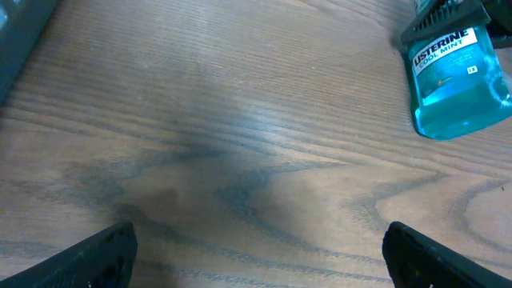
Q: How far does the hand have to reach forward to get level with the teal Listerine bottle at pixel (461, 100) in mm?
A: Roughly 151 mm ahead of the tips.
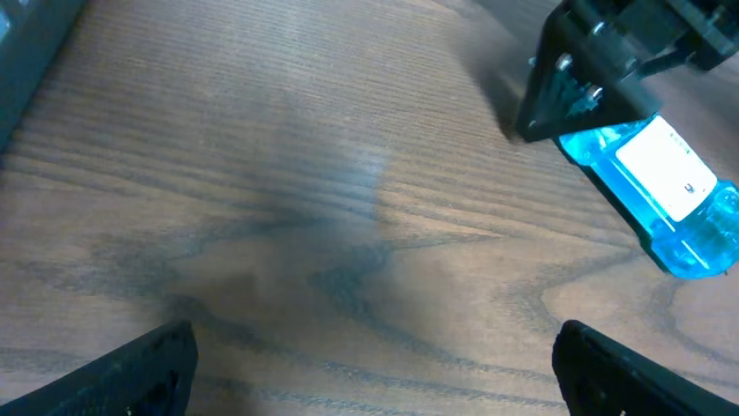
Q: How far does the hand have to reach forward to get level with the bottle at pixel (637, 155) in mm?
A: Roughly 154 mm ahead of the tips.
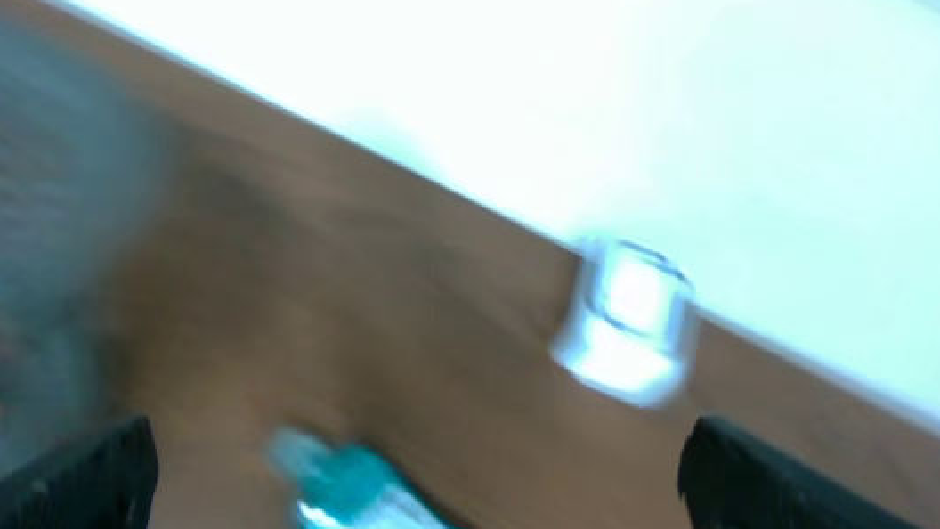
Q: How far does the hand have to reach forward to get level with the bottle at pixel (369, 524) in mm?
A: Roughly 203 mm ahead of the tips.
